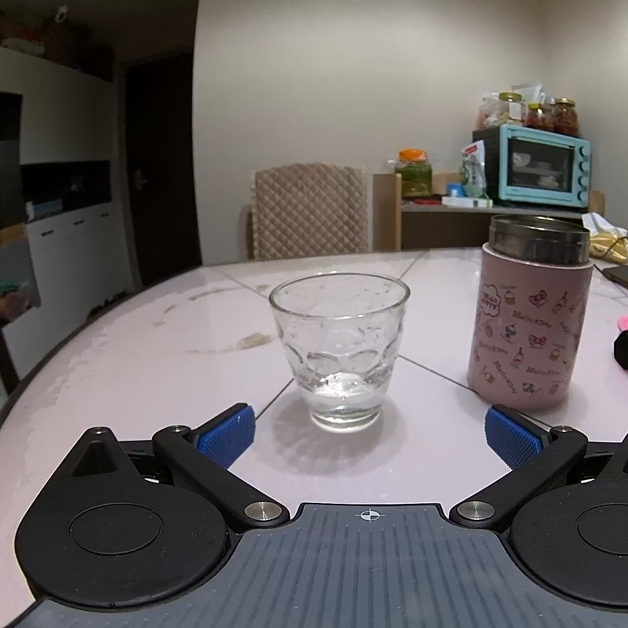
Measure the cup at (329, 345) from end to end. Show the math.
Real span ≈ 10.8 cm
Edge pixels: (314, 421), (344, 273)
Apparent span = √((344 - 314)² + (421 - 273)²) = 151 px
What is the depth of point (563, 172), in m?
1.196
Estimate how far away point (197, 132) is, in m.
1.179
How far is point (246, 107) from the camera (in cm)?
118.0
